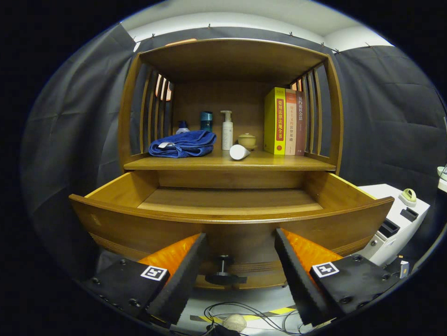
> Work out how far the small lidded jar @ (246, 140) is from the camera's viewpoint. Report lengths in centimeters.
about 57.3 cm
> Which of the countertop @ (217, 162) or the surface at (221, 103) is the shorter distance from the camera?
the countertop @ (217, 162)
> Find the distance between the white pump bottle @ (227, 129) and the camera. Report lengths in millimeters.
about 603 mm
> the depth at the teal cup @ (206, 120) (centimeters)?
about 60.5 cm
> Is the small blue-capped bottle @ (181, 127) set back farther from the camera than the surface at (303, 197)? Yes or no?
yes
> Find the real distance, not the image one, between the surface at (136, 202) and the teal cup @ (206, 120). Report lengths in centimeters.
about 44.4 cm
